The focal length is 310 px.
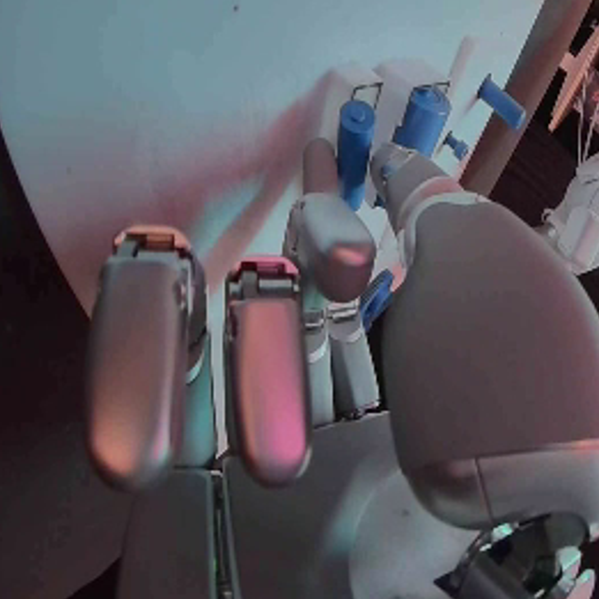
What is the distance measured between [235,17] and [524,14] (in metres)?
0.27

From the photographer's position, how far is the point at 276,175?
0.430 ft

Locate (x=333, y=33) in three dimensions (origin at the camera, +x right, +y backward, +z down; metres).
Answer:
(0.009, -0.097, -0.079)

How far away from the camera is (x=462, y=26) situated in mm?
137

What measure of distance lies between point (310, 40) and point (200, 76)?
0.04 meters

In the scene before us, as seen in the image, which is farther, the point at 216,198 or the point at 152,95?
the point at 216,198

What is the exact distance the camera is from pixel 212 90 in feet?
0.28

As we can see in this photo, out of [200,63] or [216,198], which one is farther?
[216,198]

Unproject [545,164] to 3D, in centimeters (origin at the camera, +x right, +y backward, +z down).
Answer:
(157.2, -148.4, -67.6)

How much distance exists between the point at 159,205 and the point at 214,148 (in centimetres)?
2.4

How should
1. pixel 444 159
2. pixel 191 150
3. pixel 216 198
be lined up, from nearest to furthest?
pixel 191 150 < pixel 216 198 < pixel 444 159

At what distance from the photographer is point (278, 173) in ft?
0.43

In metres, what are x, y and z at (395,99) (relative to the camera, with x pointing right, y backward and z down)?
(0.041, -0.122, -0.072)

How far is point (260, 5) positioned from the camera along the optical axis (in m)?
0.08

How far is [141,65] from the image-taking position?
0.225 feet

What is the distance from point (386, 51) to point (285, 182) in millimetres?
68

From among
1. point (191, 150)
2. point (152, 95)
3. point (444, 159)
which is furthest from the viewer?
point (444, 159)

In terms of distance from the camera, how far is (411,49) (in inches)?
5.01

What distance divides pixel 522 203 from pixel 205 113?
6.026 feet

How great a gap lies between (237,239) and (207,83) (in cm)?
6.4

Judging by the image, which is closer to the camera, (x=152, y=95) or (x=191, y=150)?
(x=152, y=95)

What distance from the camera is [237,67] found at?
8.6cm

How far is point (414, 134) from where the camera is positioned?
0.436ft
